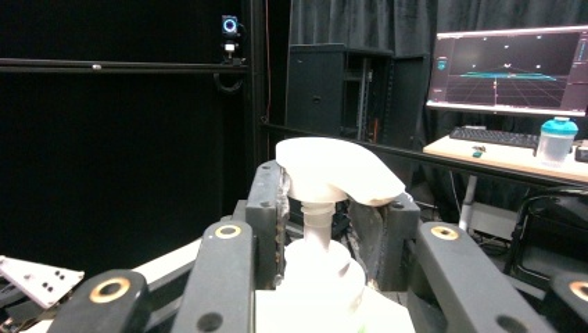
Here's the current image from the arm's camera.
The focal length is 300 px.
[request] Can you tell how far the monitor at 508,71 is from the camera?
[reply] 130.8 centimeters.
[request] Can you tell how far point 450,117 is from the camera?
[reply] 187.3 centimeters.
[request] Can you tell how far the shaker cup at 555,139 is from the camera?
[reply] 96.1 centimeters.
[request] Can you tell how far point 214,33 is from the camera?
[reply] 145.6 centimeters.
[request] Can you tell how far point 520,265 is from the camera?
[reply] 101.9 centimeters.
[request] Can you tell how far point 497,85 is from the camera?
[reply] 134.1 centimeters.
